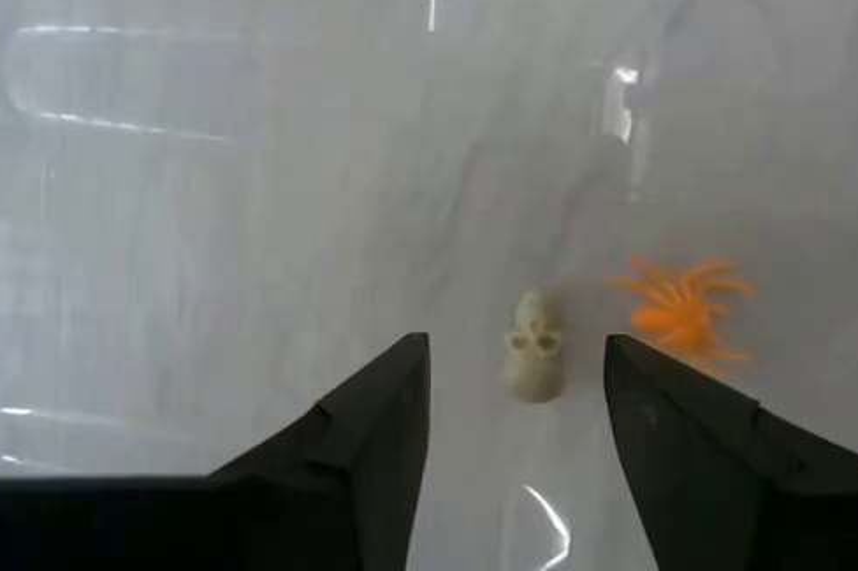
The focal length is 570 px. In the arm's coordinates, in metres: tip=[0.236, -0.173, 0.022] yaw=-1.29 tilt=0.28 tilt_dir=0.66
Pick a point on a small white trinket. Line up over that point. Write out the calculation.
Small white trinket: at (535, 341)
Going straight down, the gripper lands at: (521, 332)
Error right in the image ≈ 0.004 m
Error up in the image ≈ -0.002 m
Image right, in the arm's axes = (cos(yaw), sin(yaw)) = (cos(-1.29), sin(-1.29)) = (0.277, -0.961)
Image up, in the arm's axes = (-sin(yaw), cos(yaw)) = (0.961, 0.277)
Move = error right * image right + error up * image up = 0.004 * (0.277, -0.961) + (-0.002) * (0.961, 0.277) = (-0.001, -0.004) m
New position = tip + move = (0.236, -0.173) + (-0.001, -0.004) = (0.235, -0.177) m
Length of the move = sqrt((-0.001)^2 + (-0.004)^2) = 0.004 m
Lined up already (within 0.02 m)? 0.004 < 0.02, so yes
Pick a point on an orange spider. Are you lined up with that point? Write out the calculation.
Orange spider: at (676, 315)
Going straight down, the gripper lands at: (521, 332)
Error right in the image ≈ 0.036 m
Error up in the image ≈ 0.004 m
Image right, in the arm's axes = (cos(yaw), sin(yaw)) = (cos(-1.29), sin(-1.29)) = (0.277, -0.961)
Image up, in the arm's axes = (-sin(yaw), cos(yaw)) = (0.961, 0.277)
Move = error right * image right + error up * image up = 0.036 * (0.277, -0.961) + 0.004 * (0.961, 0.277) = (0.014, -0.033) m
New position = tip + move = (0.236, -0.173) + (0.014, -0.033) = (0.250, -0.206) m
Length of the move = sqrt(0.014^2 + (-0.033)^2) = 0.036 m
Lined up (within 0.02 m)? 0.036 >= 0.02, so no
